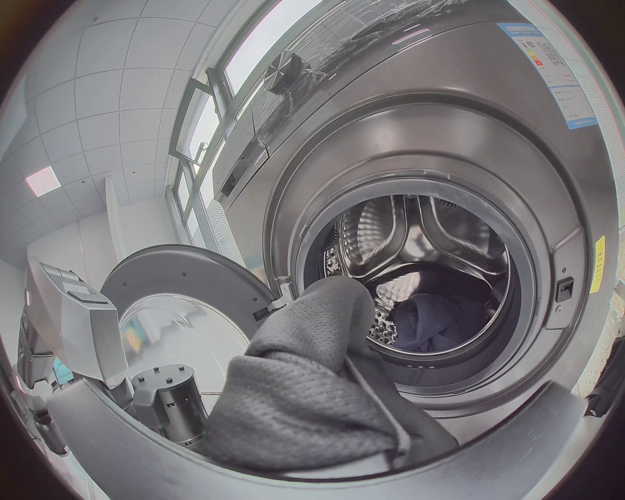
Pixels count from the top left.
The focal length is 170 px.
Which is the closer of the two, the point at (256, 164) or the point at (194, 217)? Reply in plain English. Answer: Between the point at (256, 164) and the point at (194, 217), the one more in the foreground is the point at (256, 164).
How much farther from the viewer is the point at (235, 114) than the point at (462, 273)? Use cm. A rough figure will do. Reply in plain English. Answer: From the camera, the point at (235, 114) is more distant than the point at (462, 273) by 90 cm.
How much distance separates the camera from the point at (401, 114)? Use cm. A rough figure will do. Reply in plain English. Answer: The distance from the camera to the point at (401, 114) is 11 cm.
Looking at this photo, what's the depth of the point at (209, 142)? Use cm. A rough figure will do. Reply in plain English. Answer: In camera coordinates, the point at (209, 142) has a depth of 163 cm.
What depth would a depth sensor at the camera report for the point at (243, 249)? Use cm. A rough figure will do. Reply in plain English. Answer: The point at (243, 249) is at a depth of 34 cm.
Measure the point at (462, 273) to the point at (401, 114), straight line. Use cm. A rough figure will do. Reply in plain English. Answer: The estimated distance from the point at (401, 114) to the point at (462, 273) is 41 cm.
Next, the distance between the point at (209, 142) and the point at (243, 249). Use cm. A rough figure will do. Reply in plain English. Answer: The point at (209, 142) and the point at (243, 249) are 214 cm apart.
